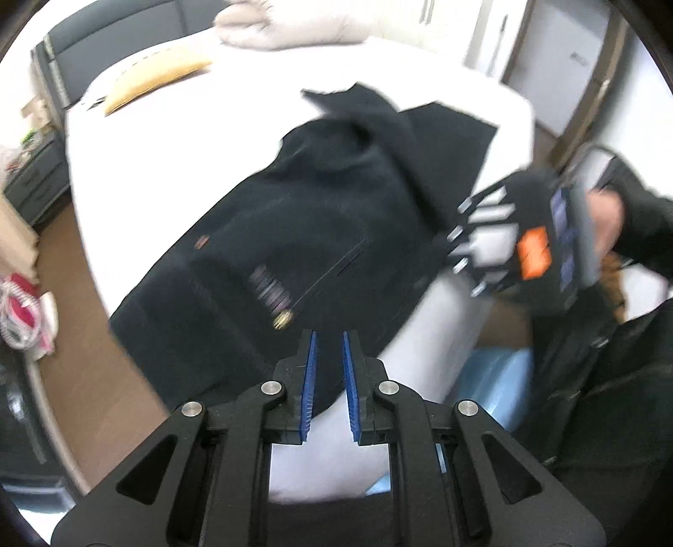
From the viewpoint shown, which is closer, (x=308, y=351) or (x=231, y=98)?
(x=308, y=351)

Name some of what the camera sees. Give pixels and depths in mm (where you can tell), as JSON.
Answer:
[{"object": "pants", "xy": [320, 219], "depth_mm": 273}, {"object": "bed", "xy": [168, 139], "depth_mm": 387}, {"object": "blue bin", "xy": [496, 379]}]

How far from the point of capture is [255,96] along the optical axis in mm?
474

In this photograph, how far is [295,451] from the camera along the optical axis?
19.7cm

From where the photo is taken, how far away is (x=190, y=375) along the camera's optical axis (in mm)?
201

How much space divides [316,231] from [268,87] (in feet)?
1.62

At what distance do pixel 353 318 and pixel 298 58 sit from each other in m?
0.89

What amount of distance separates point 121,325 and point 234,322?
14.3cm

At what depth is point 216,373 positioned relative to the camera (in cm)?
20.5

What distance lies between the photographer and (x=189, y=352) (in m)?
0.21

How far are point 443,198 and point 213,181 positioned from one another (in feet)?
1.03

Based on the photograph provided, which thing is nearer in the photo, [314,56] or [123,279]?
[123,279]

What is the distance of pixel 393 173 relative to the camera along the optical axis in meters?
0.32

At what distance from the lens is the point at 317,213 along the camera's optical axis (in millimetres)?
276

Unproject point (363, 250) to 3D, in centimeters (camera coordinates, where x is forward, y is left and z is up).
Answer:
(26.4, -3.4, 2.3)

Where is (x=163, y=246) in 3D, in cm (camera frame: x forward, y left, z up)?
(26.8, 20.1, 3.3)

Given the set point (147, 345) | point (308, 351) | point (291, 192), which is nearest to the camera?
point (308, 351)

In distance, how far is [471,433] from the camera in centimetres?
5.4
